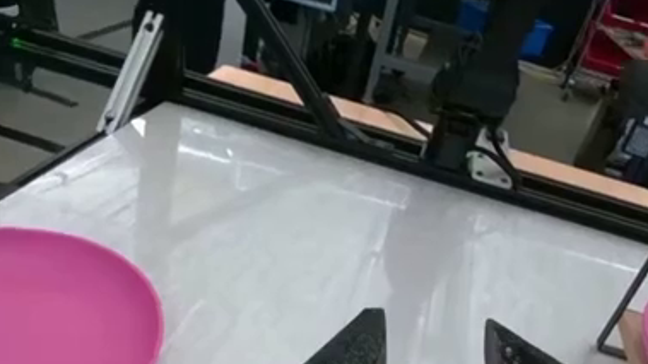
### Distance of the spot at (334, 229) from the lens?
52.7 centimeters

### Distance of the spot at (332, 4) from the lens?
246.8 centimeters

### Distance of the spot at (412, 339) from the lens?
41.5 centimeters

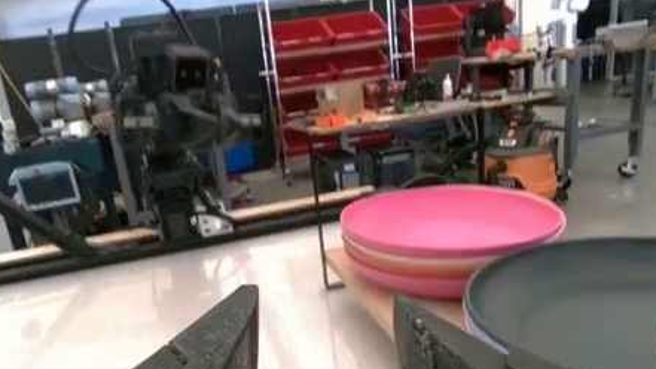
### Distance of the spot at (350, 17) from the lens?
381.4 centimeters

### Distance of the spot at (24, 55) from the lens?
333.9 centimeters

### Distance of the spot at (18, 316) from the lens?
53.0 centimeters

